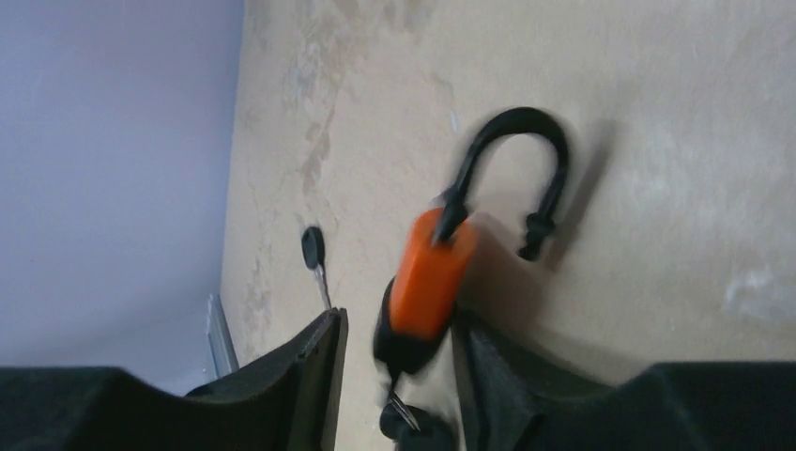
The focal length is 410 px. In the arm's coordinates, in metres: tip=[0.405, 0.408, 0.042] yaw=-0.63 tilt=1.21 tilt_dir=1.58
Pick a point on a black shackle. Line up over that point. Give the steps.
Black shackle: at (520, 155)
Spot straight below the gripper: (452, 298)
Offset right in the image ≈ 0.036 m
Offset up in the image ≈ 0.050 m
Image right, in the arm's axes = (cos(yaw), sin(yaw)) = (cos(-0.63), sin(-0.63)) = (0.808, -0.589)
Image up, in the arm's axes = (-sin(yaw), cos(yaw)) = (0.589, 0.808)
Move = offset right * image right + offset up * image up = 0.036 * (0.808, -0.589) + 0.050 * (0.589, 0.808) = (0.059, 0.019) m
Goal = tip + move = (0.405, 0.408) + (0.059, 0.019) = (0.464, 0.427) m
Length of the move = sqrt(0.059^2 + 0.019^2) = 0.062 m
Lined up to begin with (within 0.02 m)? 0.062 >= 0.02, so no
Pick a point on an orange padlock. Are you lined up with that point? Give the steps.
Orange padlock: at (433, 276)
Spot straight below the gripper: (452, 298)
Offset right in the image ≈ 0.032 m (as if seen from straight overhead; perspective puts the point's pixel left of the landing spot)
Offset up in the image ≈ 0.012 m
Image right, in the arm's axes = (cos(yaw), sin(yaw)) = (cos(-0.63), sin(-0.63)) = (0.808, -0.589)
Image up, in the arm's axes = (-sin(yaw), cos(yaw)) = (0.589, 0.808)
Move = offset right * image right + offset up * image up = 0.032 * (0.808, -0.589) + 0.012 * (0.589, 0.808) = (0.033, -0.009) m
Goal = tip + move = (0.405, 0.408) + (0.033, -0.009) = (0.438, 0.399) m
Length of the move = sqrt(0.033^2 + (-0.009)^2) = 0.034 m
Lined up (within 0.02 m)? 0.034 >= 0.02, so no
